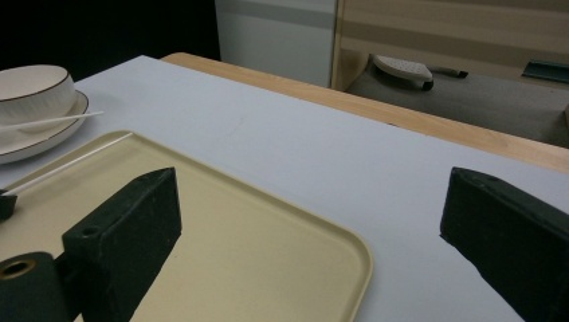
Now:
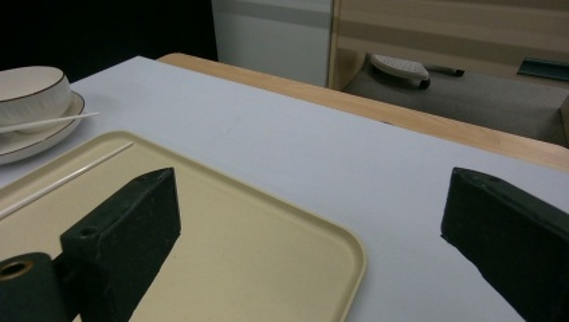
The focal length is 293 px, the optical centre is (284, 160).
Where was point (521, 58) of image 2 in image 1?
[526, 60]
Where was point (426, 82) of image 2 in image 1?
[429, 83]
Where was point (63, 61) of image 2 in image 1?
[65, 60]
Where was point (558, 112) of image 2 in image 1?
[563, 114]
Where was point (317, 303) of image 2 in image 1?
[323, 308]
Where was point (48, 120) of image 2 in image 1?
[52, 119]
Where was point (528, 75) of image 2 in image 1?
[533, 78]
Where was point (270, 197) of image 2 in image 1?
[275, 199]
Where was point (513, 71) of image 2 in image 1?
[517, 73]
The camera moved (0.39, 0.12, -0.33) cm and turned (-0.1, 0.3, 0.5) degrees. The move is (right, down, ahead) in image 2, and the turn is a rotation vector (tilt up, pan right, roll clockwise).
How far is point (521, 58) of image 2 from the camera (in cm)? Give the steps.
In image 1: (526, 60)
Lens distortion: small
With the camera's turn undone = (526, 60) rotated by (0.1, -0.3, -0.5) degrees = (523, 58)
Disparity in x = 523 − 521 = 2 px, too small to triangulate
Depth by eye ≈ 110.7 cm
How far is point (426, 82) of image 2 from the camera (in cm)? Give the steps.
In image 1: (429, 83)
Lens distortion: small
With the camera's turn undone = (429, 83) rotated by (0.1, -0.3, -0.5) degrees = (426, 81)
Disparity in y = 81 − 82 = -1 px, too small to triangulate
Depth by eye ≈ 172.7 cm
